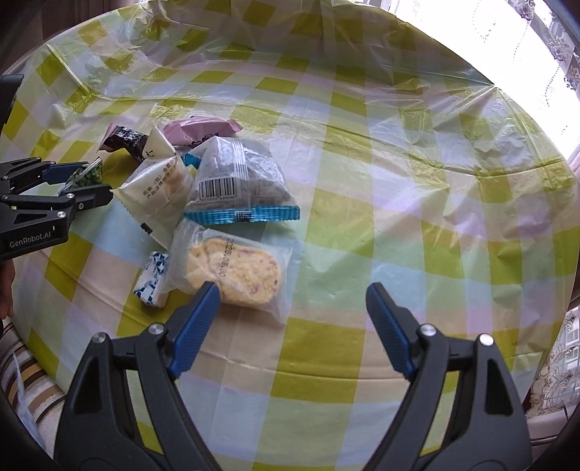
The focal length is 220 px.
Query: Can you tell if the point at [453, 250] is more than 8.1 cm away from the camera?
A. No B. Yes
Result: B.
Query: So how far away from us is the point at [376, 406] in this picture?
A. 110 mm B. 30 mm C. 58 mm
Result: A.
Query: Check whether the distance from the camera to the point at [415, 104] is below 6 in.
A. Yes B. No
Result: B.
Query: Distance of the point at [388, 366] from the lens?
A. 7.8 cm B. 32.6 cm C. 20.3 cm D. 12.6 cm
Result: D.
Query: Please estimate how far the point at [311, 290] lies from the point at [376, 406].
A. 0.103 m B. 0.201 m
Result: A.
